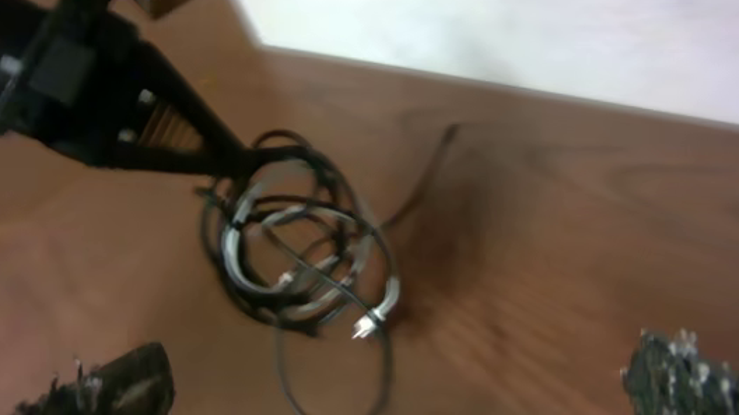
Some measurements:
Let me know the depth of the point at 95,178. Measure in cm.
The point at 95,178 has a depth from the camera of 81.6 cm.
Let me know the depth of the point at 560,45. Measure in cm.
The point at 560,45 has a depth from the camera of 49.4 cm.
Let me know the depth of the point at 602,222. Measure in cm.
The point at 602,222 has a depth from the camera of 39.8 cm.
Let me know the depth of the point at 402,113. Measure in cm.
The point at 402,113 has a depth from the camera of 62.6 cm.
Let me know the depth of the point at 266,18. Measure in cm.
The point at 266,18 has a depth from the camera of 89.8 cm.
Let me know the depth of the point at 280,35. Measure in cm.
The point at 280,35 has a depth from the camera of 90.2 cm.
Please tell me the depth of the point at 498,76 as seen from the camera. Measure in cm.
Along the camera's viewing axis, the point at 498,76 is 58.5 cm out.
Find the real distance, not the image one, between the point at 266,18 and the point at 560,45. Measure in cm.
Going straight from the point at 266,18 to the point at 560,45 covers 60.5 cm.
